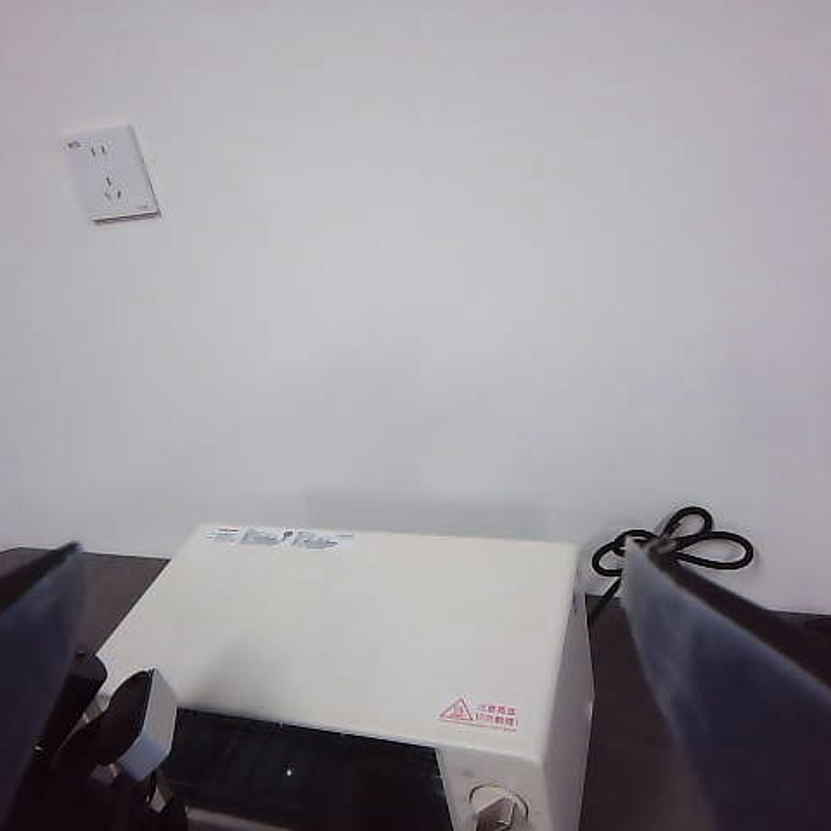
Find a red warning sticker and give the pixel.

x=482, y=710

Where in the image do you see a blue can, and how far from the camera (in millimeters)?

I don't see any blue can in this image.

